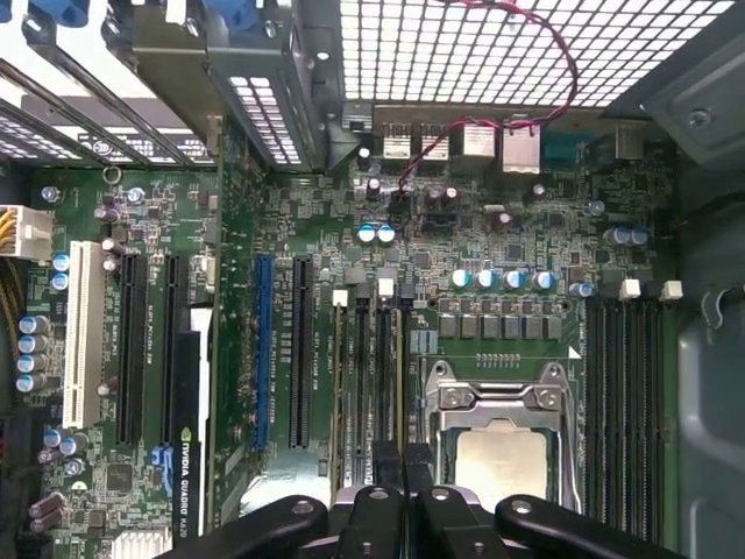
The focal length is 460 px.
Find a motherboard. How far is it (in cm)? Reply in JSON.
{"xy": [236, 326], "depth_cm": 17.7}
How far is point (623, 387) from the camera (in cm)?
22.4
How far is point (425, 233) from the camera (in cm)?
22.9
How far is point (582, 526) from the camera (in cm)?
9.4
